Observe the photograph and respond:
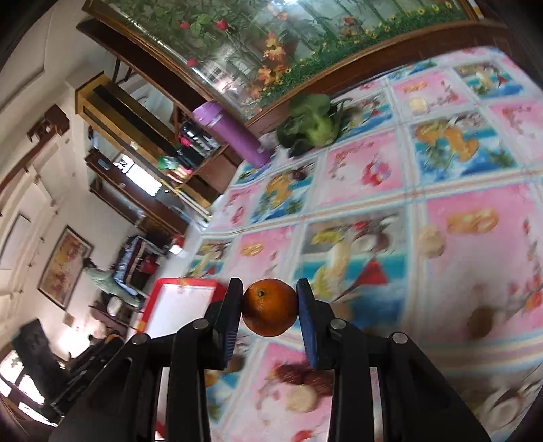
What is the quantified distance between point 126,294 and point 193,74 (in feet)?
11.75

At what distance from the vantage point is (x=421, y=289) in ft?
0.41

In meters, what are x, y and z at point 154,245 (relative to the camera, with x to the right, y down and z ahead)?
(-2.181, 0.306, 3.540)

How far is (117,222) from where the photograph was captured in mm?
3954

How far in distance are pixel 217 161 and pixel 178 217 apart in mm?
2539

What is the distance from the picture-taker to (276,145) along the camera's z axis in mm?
535

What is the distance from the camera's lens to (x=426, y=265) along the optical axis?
130 mm

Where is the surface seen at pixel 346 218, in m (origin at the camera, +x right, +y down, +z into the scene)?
(0.086, -0.013, 0.222)

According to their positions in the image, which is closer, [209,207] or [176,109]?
[176,109]

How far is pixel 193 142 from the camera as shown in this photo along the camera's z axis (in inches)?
66.57

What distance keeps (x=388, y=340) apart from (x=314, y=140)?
342 millimetres

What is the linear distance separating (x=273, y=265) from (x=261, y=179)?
25.2 centimetres

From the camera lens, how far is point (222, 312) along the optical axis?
88 millimetres

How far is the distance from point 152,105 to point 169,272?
376.0 cm

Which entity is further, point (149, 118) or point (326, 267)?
point (149, 118)

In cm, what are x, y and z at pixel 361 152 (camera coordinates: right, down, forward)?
(13.4, -11.1, 26.6)

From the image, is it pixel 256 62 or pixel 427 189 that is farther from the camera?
pixel 256 62

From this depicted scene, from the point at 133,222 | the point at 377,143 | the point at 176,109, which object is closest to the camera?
the point at 377,143

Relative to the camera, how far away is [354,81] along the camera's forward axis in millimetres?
848

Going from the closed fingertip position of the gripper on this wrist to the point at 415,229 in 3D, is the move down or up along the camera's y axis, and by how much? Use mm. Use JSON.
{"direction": "up", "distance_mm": 37}

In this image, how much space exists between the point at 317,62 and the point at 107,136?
7.587 feet

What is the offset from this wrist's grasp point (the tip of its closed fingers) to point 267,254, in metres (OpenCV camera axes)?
(-0.003, -0.003, 0.158)

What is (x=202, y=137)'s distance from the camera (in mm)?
1689

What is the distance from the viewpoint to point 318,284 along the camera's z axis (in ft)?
0.66

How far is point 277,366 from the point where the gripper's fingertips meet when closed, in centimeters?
10.3

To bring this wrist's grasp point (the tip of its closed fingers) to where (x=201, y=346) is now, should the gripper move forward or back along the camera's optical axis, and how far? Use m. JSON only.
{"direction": "back", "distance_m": 0.061}

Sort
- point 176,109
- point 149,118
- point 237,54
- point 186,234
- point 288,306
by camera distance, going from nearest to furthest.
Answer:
point 288,306
point 237,54
point 176,109
point 149,118
point 186,234
